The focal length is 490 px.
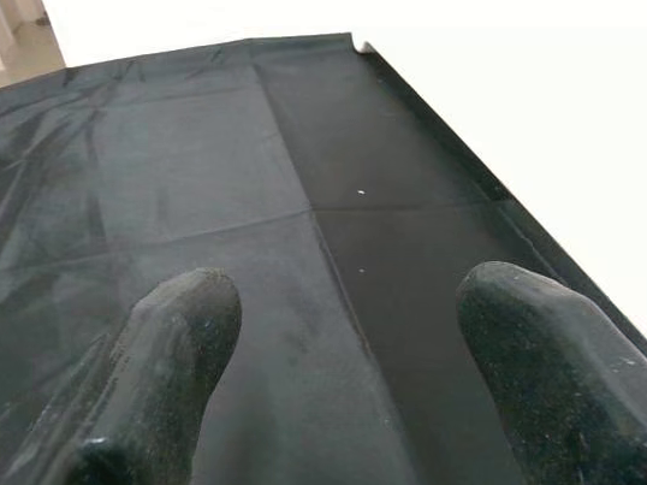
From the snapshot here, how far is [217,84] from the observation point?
0.494 metres

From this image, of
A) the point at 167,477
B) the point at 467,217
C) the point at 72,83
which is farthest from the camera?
the point at 72,83

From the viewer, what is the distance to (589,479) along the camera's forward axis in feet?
0.204

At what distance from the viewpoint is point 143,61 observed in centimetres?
53.1

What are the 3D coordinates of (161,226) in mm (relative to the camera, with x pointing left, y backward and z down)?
(111, -331, -11)

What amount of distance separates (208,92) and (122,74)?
109mm

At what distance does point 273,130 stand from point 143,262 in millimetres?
186

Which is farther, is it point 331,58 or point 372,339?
point 331,58

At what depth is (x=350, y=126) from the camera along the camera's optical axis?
16.89 inches

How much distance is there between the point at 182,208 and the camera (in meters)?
0.349

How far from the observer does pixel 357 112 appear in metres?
0.453

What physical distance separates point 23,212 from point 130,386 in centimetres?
33.6

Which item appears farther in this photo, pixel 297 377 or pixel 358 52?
pixel 358 52

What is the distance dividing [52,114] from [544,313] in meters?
0.493

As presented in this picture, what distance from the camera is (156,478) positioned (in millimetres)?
61

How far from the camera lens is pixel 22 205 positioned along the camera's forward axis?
13.52 inches

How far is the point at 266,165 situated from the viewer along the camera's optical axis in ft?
1.276

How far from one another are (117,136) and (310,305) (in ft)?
0.901

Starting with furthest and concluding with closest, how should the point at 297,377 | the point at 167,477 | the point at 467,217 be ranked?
the point at 467,217 > the point at 297,377 > the point at 167,477

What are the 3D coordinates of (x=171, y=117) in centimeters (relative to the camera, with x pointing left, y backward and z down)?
(14.2, -45.5, -11.7)

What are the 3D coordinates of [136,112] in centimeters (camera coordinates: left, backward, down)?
(17.8, -46.2, -12.4)

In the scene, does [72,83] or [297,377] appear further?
[72,83]

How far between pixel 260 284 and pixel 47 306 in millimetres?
120
